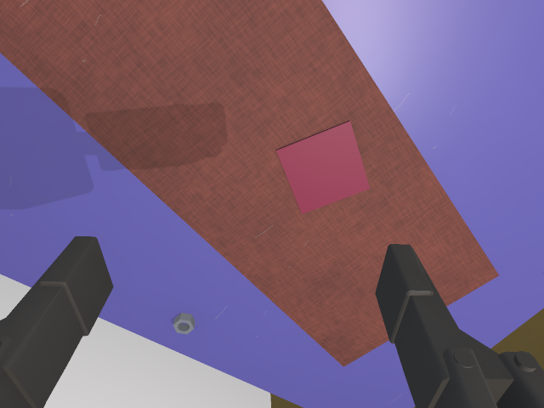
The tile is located 8 inches from the end effector's fingertips.
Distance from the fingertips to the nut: 11 inches.
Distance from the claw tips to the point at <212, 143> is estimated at 7 inches.
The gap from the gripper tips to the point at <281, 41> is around 8 inches.
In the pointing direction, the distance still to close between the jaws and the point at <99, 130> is 7 inches.
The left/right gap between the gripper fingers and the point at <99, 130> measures 5 inches left.
